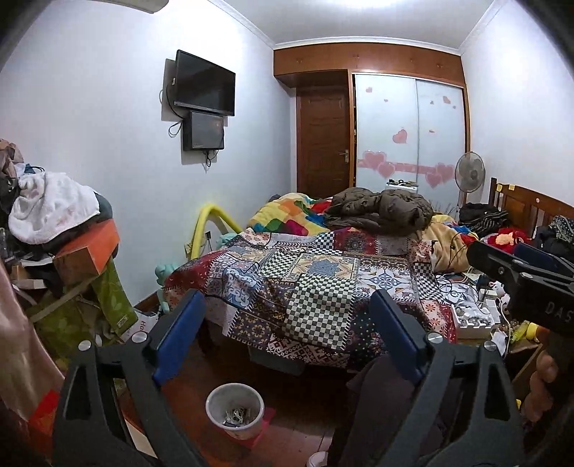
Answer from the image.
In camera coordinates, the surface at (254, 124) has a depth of 2.21 m.
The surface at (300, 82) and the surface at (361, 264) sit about 2.97 m from each other.
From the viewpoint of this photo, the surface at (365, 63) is 1.98 m away.
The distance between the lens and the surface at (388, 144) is 2.27 m.
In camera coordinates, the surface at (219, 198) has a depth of 1.84 m.
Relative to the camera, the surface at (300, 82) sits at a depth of 2.69 m.
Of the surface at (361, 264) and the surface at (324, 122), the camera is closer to the surface at (361, 264).
